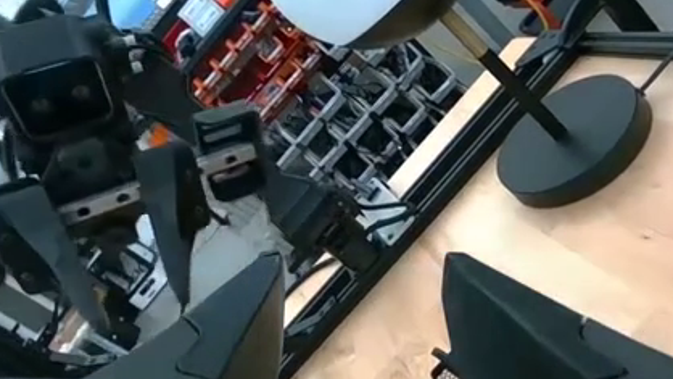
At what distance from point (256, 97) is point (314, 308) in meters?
1.675

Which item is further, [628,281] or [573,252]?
[573,252]

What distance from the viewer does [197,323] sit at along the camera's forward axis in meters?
0.072

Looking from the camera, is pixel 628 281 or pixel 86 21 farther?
pixel 628 281

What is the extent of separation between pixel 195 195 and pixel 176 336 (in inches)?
7.81

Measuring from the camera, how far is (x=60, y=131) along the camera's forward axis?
252mm

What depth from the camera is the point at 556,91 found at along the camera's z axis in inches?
23.09

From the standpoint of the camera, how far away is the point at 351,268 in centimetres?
68.3

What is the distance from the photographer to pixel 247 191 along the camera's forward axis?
0.304m

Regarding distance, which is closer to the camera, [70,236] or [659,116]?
[70,236]

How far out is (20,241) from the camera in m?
0.241

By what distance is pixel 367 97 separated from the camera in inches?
91.72

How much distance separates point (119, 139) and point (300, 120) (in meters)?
2.028

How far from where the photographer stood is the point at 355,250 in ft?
2.176

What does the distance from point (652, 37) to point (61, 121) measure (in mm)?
534

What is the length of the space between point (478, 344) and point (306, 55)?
221.7cm

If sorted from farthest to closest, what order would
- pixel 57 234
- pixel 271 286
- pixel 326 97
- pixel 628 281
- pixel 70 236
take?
pixel 326 97 > pixel 628 281 > pixel 70 236 > pixel 57 234 > pixel 271 286

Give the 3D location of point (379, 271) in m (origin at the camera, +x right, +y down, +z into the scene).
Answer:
(0.053, 0.105, 0.672)

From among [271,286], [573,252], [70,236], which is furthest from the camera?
[573,252]

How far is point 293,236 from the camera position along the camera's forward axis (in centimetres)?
62.2

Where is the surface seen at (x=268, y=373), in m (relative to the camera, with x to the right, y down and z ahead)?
(-0.011, 0.030, 0.086)

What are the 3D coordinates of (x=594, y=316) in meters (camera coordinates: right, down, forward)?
(0.195, 0.096, 0.403)

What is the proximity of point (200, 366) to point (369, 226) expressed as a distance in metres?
0.647
